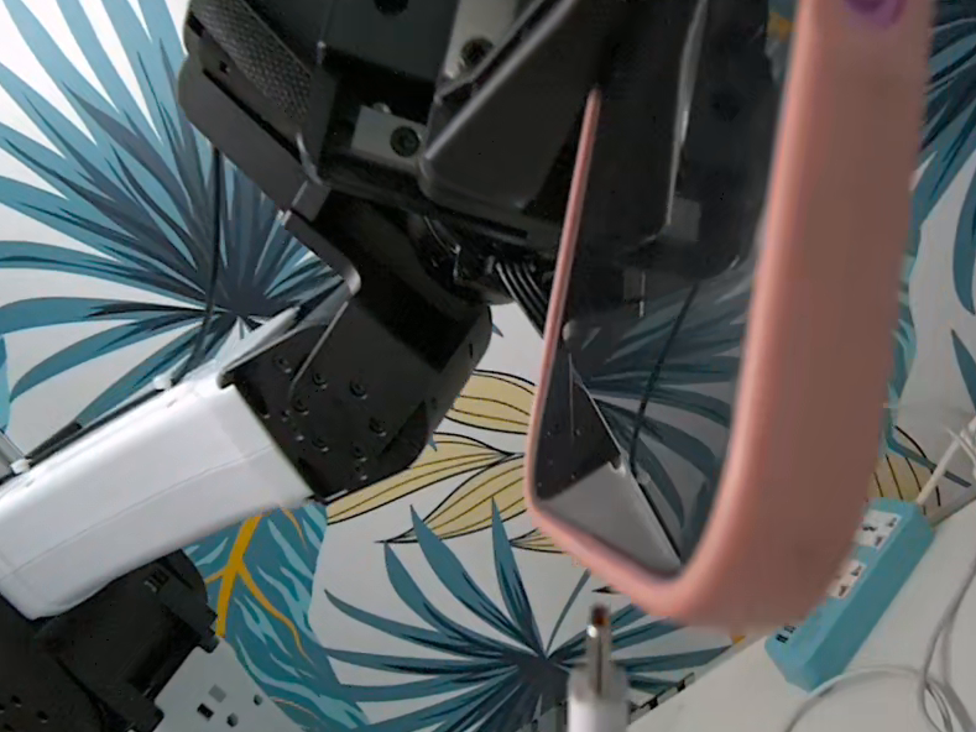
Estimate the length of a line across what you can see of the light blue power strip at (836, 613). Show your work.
True size: about 16.3 cm
Edge pixels: (787, 678), (917, 508)
Size in the image = sqrt((917 - 787)^2 + (678 - 508)^2) = 214 px
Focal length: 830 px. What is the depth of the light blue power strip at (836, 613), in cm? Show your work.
Distance = focal length * true size / size in the image = 830 * 16.3 / 214 = 63.2 cm
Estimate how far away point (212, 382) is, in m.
0.326
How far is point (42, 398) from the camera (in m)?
0.709
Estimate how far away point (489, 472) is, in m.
0.737
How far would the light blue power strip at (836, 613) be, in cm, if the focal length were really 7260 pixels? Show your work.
Distance = focal length * true size / size in the image = 7260 * 16.3 / 214 = 553.0 cm
